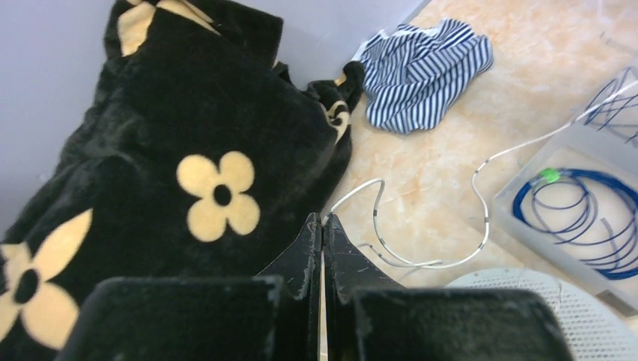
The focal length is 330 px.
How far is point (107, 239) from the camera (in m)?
0.327
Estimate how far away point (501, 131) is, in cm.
47.7
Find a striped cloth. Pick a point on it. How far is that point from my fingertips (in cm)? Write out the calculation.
Where the fingertips would meet: at (324, 222), depth: about 14.9 cm
Striped cloth: at (421, 62), depth: about 53.1 cm
Forward = object depth - fingertip depth = 53.1 - 14.9 = 38.2 cm
Right of the fingertips: about 16.0 cm
Down from the fingertips: about -21.4 cm
Distance = sqrt(forward^2 + right^2 + down^2) = sqrt(38.2^2 + 16.0^2 + (-21.4)^2) = 46.6 cm
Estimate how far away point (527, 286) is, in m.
0.323
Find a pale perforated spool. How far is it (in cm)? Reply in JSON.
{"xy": [601, 338], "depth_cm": 28.4}
